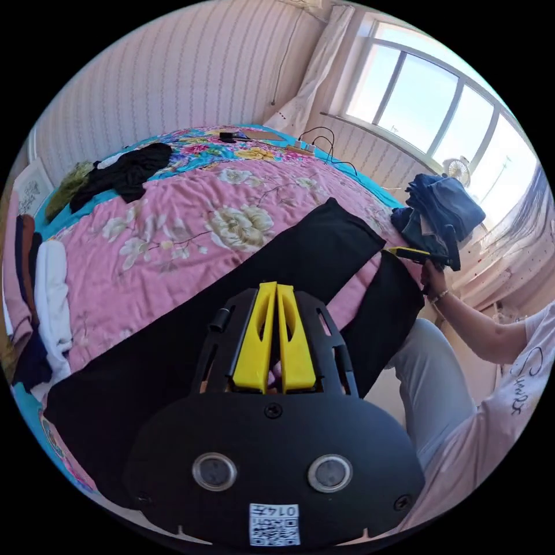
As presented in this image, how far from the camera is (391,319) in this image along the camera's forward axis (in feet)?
1.139

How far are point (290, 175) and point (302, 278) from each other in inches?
20.73

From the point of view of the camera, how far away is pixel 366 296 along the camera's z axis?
1.167 ft

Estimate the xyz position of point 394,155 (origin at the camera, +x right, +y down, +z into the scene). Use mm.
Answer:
(1034, -1158, 975)

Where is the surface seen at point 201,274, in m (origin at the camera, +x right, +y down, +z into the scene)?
(-0.165, -0.017, 0.315)

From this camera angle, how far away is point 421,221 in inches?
18.25

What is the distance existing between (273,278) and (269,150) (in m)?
0.937

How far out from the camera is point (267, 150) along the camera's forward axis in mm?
802

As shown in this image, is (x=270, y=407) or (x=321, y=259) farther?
(x=321, y=259)

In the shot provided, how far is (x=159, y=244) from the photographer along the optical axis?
0.324m

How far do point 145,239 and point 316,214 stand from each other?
0.496 m

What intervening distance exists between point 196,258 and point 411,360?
2.106 feet

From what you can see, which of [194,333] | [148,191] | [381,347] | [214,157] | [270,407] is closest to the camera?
[270,407]

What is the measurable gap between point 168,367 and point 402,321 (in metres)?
0.542

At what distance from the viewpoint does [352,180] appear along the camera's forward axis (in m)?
0.780

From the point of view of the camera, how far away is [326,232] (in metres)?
0.440

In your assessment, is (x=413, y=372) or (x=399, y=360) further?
(x=399, y=360)

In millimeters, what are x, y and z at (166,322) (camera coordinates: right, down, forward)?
(-205, 70, 246)

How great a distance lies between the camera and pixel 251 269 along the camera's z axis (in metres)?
0.335

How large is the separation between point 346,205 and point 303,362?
0.675 meters

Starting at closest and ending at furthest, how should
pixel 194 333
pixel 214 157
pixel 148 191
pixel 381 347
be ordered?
pixel 194 333, pixel 381 347, pixel 148 191, pixel 214 157

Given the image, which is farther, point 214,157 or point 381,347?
point 214,157

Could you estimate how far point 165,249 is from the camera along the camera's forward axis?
0.323 m
